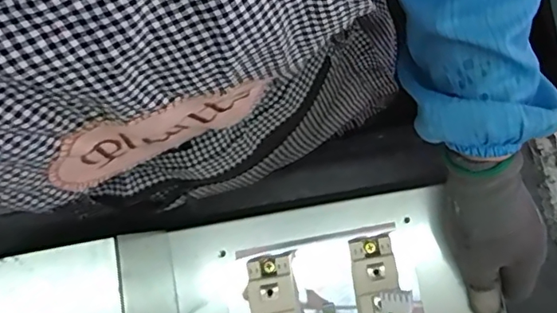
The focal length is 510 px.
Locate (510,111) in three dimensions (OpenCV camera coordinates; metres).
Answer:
(0.152, -0.029, 0.316)

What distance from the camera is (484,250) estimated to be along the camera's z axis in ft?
1.20

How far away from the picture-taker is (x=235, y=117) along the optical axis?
0.996 ft

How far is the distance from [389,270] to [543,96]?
17.3 centimetres

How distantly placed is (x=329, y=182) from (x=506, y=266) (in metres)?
0.18

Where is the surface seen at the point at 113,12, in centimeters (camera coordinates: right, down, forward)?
(-5.5, -4.9, 18.1)

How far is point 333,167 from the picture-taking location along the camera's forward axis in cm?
49.8

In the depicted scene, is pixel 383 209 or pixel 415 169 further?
pixel 415 169

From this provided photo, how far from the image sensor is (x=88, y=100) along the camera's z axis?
0.22 meters

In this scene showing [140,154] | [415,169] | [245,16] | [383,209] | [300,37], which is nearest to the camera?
[245,16]

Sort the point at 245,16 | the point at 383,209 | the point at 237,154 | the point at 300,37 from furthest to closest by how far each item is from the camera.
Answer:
the point at 383,209, the point at 237,154, the point at 300,37, the point at 245,16

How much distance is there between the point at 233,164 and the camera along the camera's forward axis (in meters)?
0.38

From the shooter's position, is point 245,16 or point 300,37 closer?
point 245,16

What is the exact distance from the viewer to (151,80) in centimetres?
21.7

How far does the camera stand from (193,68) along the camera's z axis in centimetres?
21.5

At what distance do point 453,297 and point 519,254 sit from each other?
0.08 meters

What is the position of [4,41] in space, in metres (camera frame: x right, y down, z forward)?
(-0.089, -0.039, 0.185)

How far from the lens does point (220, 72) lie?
22.1 centimetres

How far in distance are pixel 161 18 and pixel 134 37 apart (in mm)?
12

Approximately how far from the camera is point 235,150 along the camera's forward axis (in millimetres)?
372

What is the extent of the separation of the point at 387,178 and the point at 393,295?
6.41 inches

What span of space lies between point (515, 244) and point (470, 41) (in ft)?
0.51

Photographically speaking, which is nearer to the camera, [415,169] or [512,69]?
[512,69]
